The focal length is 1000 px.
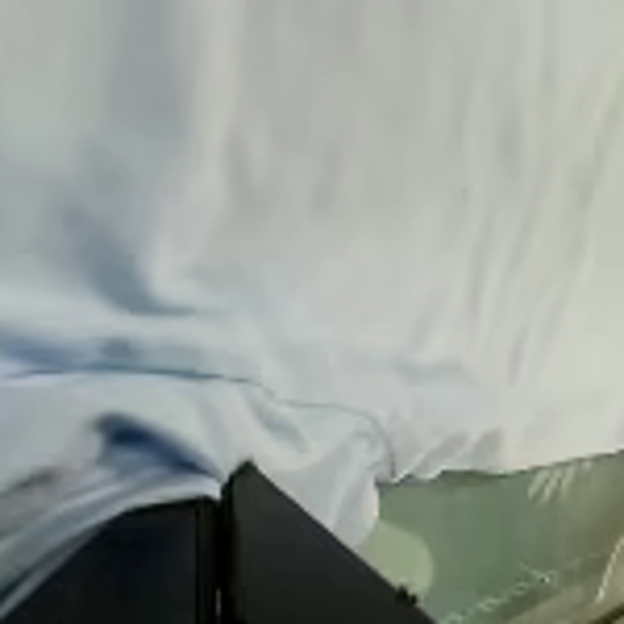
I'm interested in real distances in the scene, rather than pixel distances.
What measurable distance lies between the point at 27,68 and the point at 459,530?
27.6 cm

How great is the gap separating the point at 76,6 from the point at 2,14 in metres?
0.014

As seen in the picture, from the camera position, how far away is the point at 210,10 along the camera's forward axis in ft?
0.601

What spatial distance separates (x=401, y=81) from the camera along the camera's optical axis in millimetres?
241

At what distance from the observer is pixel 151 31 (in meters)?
0.175

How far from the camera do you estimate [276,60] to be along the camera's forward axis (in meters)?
0.205

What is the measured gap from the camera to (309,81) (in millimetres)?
216

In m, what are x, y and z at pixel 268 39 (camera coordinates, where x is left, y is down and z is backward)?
(0.009, -0.054, -0.200)

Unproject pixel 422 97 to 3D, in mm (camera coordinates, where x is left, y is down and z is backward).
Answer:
(-27, -53, -250)

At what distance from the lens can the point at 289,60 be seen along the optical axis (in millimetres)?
208

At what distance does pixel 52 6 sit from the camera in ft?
0.514

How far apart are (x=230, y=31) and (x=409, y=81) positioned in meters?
0.066

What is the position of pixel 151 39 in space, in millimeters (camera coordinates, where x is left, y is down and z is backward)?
(28, -48, -175)

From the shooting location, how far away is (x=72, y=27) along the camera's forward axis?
0.161 meters

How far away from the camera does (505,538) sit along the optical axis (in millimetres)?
425
